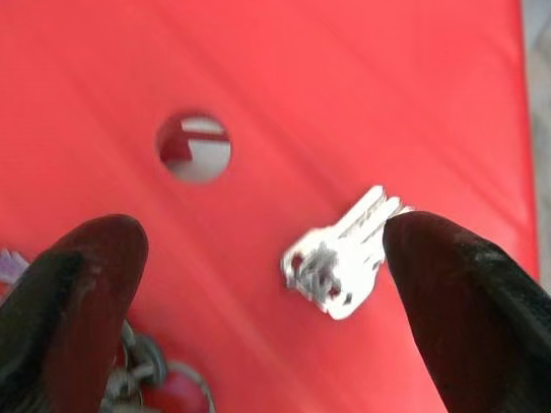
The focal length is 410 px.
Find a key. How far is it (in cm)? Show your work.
Pixel: (332, 264)
Endpoints: (309, 299), (385, 192)
Span in pixels = sqrt((385 - 309)^2 + (299 - 192)^2) = 131 px
True span: about 4.7 cm
Depth = focal length * true span / span in pixels = 410 * 4.7 / 131 = 14.7 cm
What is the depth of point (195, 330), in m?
0.137
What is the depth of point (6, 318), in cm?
5.9
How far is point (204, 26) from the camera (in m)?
0.174
